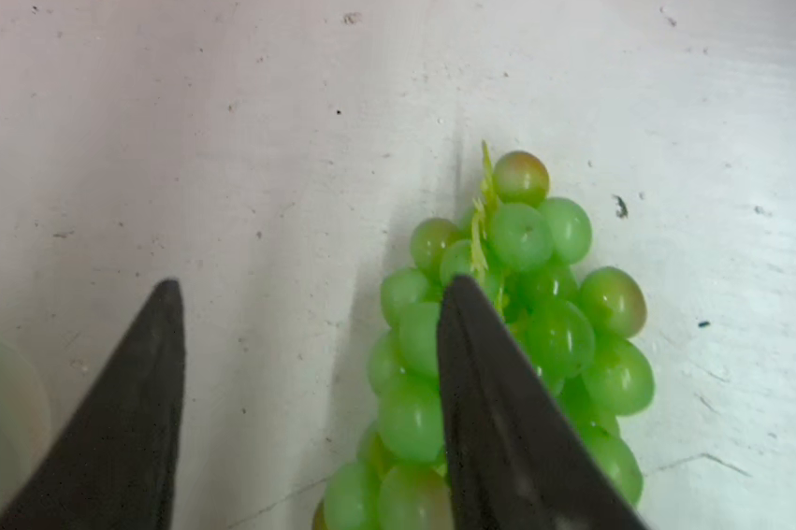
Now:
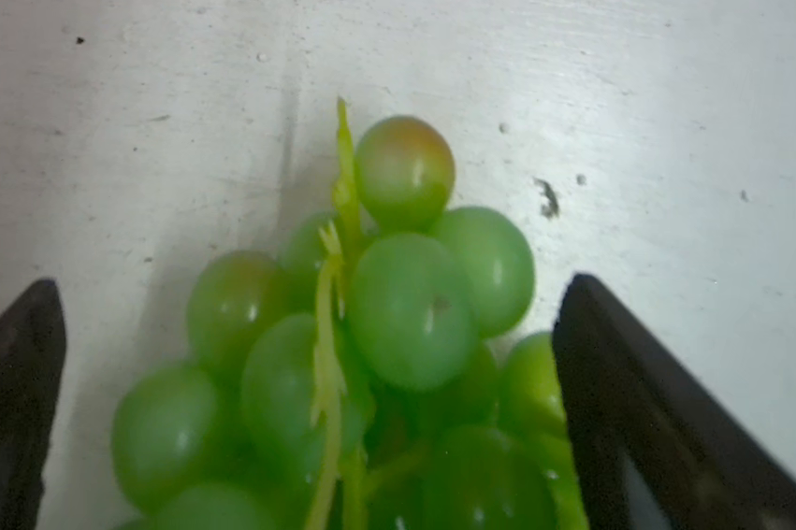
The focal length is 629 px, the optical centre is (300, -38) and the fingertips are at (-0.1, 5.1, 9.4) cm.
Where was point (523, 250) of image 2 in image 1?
[586, 222]
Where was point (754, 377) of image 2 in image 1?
[758, 320]
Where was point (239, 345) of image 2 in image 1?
[436, 258]
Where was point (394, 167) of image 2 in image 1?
[514, 176]
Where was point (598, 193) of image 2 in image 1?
[653, 205]
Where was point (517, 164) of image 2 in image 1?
[600, 186]
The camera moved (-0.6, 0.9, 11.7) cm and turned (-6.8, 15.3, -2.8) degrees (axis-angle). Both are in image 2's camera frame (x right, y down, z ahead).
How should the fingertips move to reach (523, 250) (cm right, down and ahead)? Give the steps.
In image 1: (586, 222)
Lens distortion: small
Corrected for the turn = (586, 222) rotated by (6.8, -15.3, 2.8) degrees = (385, 131)
Shift in x = 385 - 523 = -138 px
Pixels from centre = 385 - 300 = 85 px
Depth = (focal length · move right - pixels from centre · move ahead) / shift = (629 · (-0.6) - 85 · 11.7) / (-138) = (-377.4 - 994.5) / (-138) = -1371.9 / (-138) = 9.9 cm
Right of the camera ≈ 3.5 cm
Down from the camera ≈ 4.2 cm
Offset = (right, down, depth) - fingertips = (3.5, 4.2, 9.9) - (-0.1, 5.1, 9.4) = (3.6, -0.9, 0.5) cm
If I closed now, would that point be between the fingertips? maybe
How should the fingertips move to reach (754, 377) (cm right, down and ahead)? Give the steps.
In image 1: (758, 320)
Lens distortion: small
Corrected for the turn = (758, 320) rotated by (6.8, -15.3, 2.8) degrees = (510, 203)
Shift in x = 510 - 754 = -244 px
Pixels from centre = 510 - 300 = 210 px
Depth = (focal length · move right - pixels from centre · move ahead) / shift = (629 · (-0.6) - 210 · 11.7) / (-244) = (-377.4 - 2457) / (-244) = -2834.4 / (-244) = 11.6 cm
Right of the camera ≈ 8.4 cm
Down from the camera ≈ 7.2 cm
Offset = (right, down, depth) - fingertips = (8.4, 7.2, 11.6) - (-0.1, 5.1, 9.4) = (8.5, 2.1, 2.2) cm
If I closed now, would that point be between the fingertips? no
